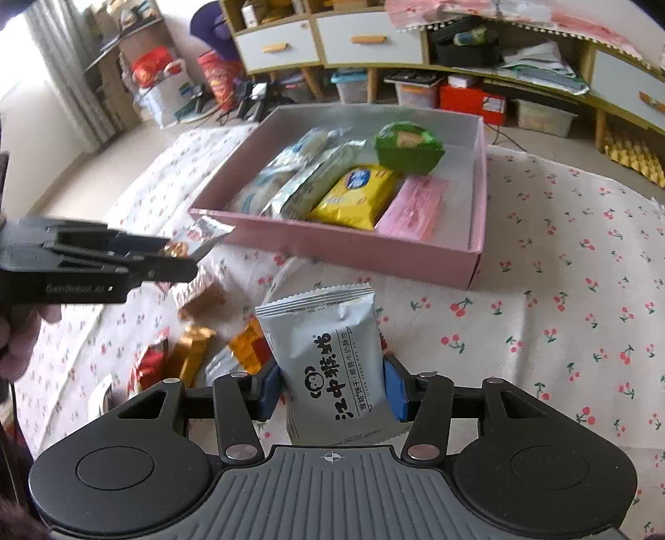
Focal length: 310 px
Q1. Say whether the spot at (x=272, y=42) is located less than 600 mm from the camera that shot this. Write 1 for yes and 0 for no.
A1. 0

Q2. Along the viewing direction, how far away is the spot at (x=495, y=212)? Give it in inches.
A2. About 9.9 in.

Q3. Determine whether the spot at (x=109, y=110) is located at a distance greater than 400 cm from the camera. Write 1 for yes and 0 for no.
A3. 0

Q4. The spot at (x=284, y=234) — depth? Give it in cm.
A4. About 23.9 cm.

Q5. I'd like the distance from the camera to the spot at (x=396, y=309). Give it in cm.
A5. About 22.0 cm.

